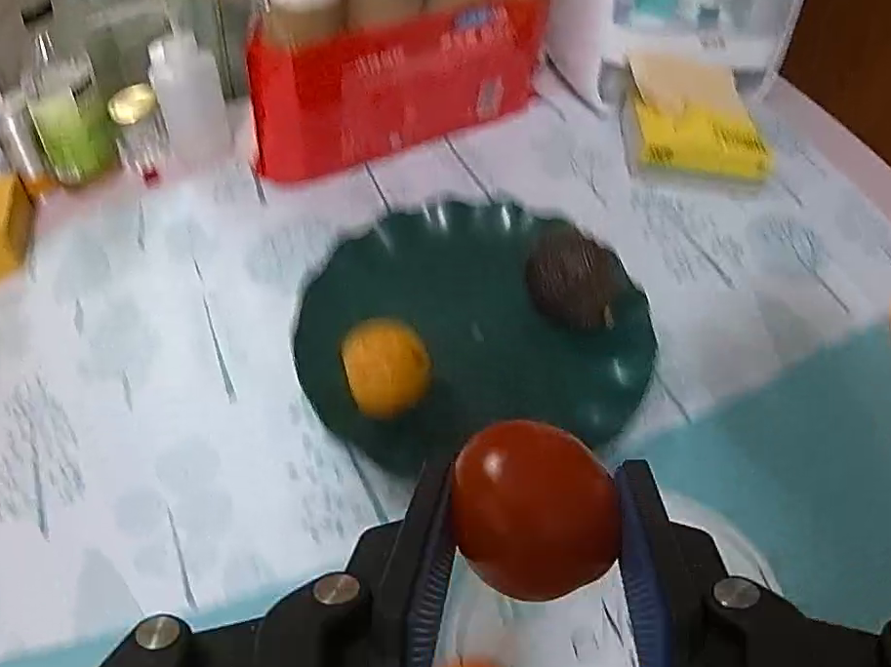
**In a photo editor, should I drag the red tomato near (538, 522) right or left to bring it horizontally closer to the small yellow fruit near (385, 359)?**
left

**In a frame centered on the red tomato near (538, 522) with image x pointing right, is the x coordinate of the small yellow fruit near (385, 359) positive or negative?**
negative

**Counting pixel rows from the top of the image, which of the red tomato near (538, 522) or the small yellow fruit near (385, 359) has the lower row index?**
the small yellow fruit

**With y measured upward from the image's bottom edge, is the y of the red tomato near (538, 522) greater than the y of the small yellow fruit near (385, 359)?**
no

